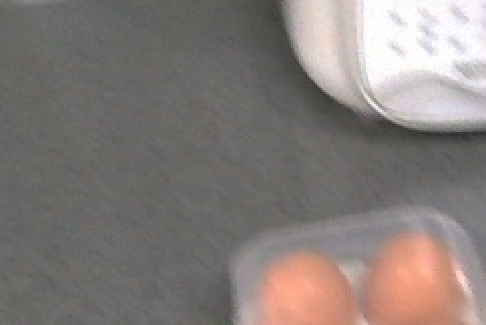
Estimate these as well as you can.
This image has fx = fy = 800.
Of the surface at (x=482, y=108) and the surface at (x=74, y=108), the surface at (x=74, y=108) is lower.
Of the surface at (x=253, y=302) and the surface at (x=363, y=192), the surface at (x=363, y=192) is lower.
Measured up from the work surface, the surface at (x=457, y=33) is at 3.3 inches.
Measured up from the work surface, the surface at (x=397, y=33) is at 3.4 inches.
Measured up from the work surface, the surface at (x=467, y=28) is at 3.4 inches.
